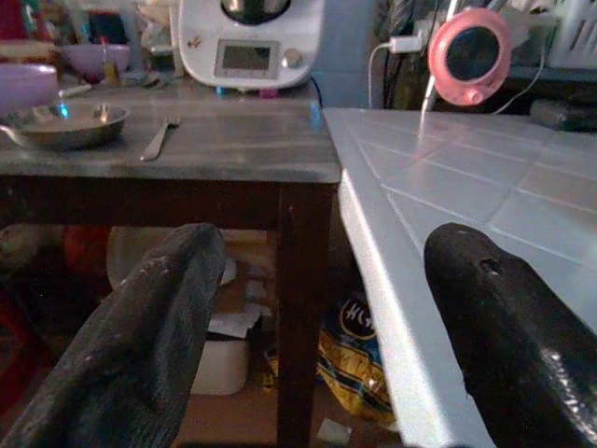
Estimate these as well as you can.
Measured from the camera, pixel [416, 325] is twenty centimetres away.
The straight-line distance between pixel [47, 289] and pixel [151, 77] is fifty-nine centimetres.
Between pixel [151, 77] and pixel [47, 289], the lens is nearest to pixel [151, 77].
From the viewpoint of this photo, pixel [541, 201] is thirty-six centimetres away.
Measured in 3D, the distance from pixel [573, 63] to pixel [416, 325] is sixty-nine centimetres.
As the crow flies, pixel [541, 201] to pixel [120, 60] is eighty-five centimetres.
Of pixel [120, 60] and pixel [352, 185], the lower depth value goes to pixel [352, 185].
